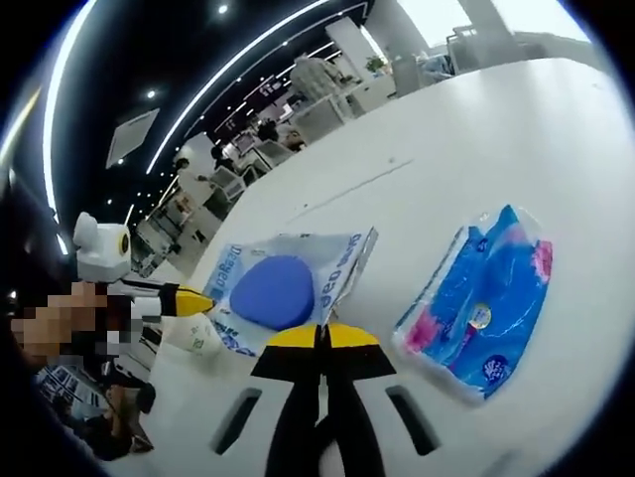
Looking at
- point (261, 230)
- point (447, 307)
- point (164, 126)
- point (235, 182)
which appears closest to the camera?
point (447, 307)

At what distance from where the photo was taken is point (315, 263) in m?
0.162

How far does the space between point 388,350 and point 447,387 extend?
0.204 feet

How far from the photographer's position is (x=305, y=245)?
0.185 m

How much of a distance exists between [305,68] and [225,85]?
315.8cm

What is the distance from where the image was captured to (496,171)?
191mm

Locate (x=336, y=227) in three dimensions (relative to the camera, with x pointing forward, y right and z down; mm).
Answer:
(320, 23, -11)

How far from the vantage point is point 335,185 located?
0.425 meters

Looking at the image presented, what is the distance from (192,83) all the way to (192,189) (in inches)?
81.04

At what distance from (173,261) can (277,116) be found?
450.6 cm

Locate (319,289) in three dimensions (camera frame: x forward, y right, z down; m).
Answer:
(0.140, -0.001, 0.038)

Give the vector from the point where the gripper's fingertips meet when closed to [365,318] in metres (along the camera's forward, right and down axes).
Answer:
(0.057, 0.030, 0.024)

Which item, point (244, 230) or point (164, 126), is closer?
point (244, 230)

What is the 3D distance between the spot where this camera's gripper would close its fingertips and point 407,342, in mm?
62

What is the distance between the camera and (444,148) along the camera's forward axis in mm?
289

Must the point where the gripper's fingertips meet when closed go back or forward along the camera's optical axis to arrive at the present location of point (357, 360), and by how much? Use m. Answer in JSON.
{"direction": "back", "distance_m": 0.054}

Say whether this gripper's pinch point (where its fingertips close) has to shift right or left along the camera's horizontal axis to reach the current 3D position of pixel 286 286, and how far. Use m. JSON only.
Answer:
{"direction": "left", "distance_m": 0.040}

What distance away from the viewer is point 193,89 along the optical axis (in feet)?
8.970

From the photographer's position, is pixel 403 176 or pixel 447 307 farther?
pixel 403 176

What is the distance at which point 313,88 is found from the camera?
200.2 cm

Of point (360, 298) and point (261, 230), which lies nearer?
point (360, 298)

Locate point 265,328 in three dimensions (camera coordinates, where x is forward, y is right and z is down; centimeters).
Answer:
(15.9, -4.7, 7.8)

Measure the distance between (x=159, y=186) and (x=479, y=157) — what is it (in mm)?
6442

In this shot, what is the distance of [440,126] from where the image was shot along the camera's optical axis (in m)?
0.351

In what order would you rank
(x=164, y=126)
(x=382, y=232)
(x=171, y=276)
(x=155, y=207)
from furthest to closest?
(x=155, y=207), (x=164, y=126), (x=171, y=276), (x=382, y=232)

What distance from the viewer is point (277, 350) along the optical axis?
3.27 inches

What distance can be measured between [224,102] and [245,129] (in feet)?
8.036
